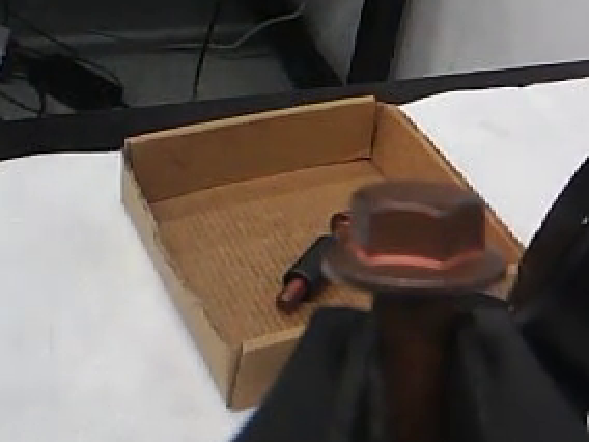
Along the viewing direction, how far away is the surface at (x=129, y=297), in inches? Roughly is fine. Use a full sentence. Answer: The estimated depth of the surface at (x=129, y=297) from the camera is 20 inches.
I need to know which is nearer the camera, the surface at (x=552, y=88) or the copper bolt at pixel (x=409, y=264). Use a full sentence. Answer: Of the copper bolt at pixel (x=409, y=264) and the surface at (x=552, y=88), the one nearer the lens is the copper bolt at pixel (x=409, y=264).
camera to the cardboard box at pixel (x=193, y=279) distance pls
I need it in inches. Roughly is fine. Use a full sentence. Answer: Relative to the camera, the cardboard box at pixel (x=193, y=279) sits at a depth of 20 inches.
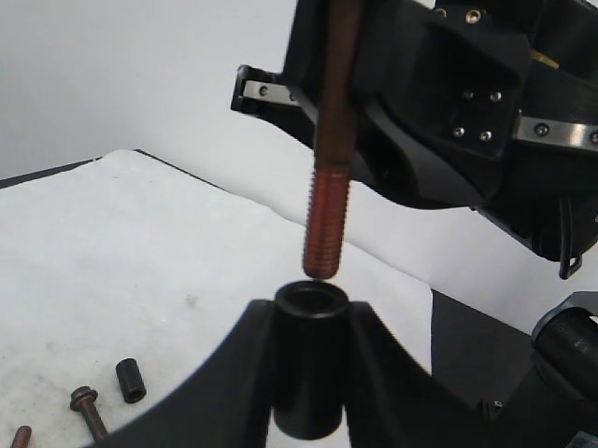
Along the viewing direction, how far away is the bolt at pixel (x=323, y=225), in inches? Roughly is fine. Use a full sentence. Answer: The estimated depth of the bolt at pixel (x=323, y=225) from the camera is 4 inches.
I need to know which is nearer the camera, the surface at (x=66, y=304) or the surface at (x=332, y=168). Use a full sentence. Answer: Of the surface at (x=332, y=168) and the surface at (x=66, y=304), the one nearer the lens is the surface at (x=332, y=168).
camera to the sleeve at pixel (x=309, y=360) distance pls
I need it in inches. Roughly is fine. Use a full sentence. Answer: Relative to the camera, the sleeve at pixel (x=309, y=360) sits at a depth of 4 inches.
